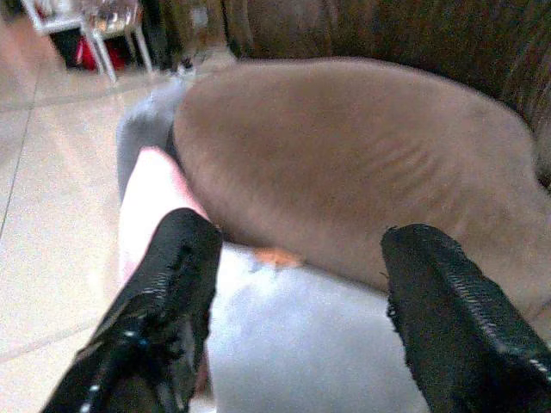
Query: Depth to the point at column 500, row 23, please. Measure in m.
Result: Depth: 0.565 m.
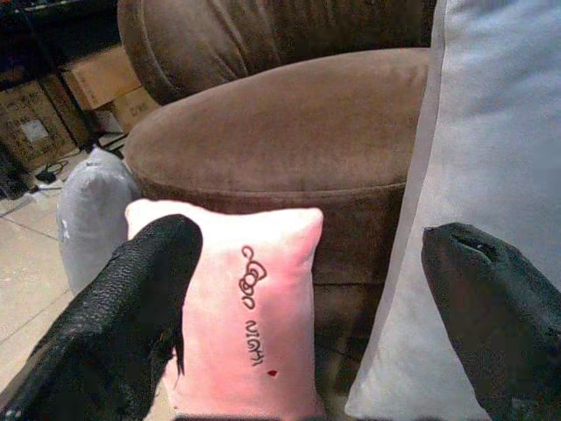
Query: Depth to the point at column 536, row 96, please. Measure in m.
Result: Depth: 0.196 m.
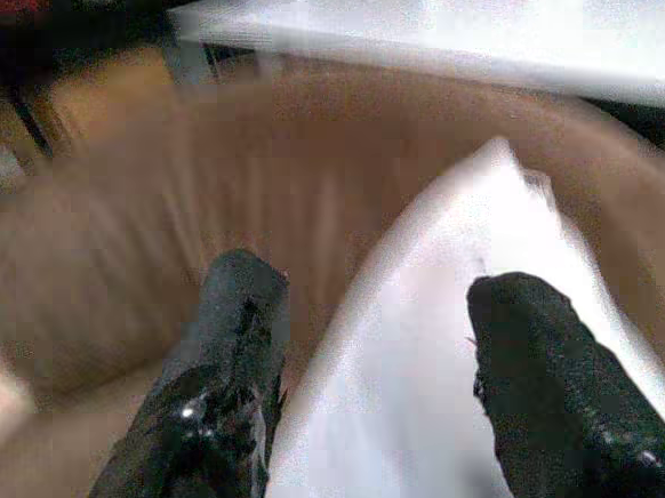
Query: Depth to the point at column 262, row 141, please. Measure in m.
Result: Depth: 0.542 m.
